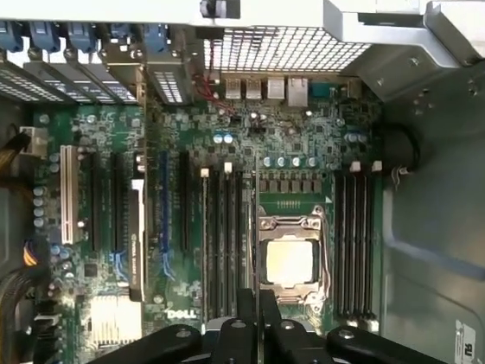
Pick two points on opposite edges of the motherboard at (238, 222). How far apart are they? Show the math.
True span ≈ 30.8 cm
Endpoints: (47, 240), (381, 210)
Span in the image = √((381 - 47)² + (240 - 210)²) = 335 px
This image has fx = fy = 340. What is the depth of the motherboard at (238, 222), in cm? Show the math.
Distance from the camera = focal length · true span / span in the image = 340 · 30.8 / 335 = 31.3 cm
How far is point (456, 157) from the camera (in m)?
0.227
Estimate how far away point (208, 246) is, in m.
0.313
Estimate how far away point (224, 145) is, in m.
0.312
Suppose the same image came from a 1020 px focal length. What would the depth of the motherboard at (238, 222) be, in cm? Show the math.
Distance from the camera = focal length · true span / span in the image = 1020 · 30.8 / 335 = 93.8 cm
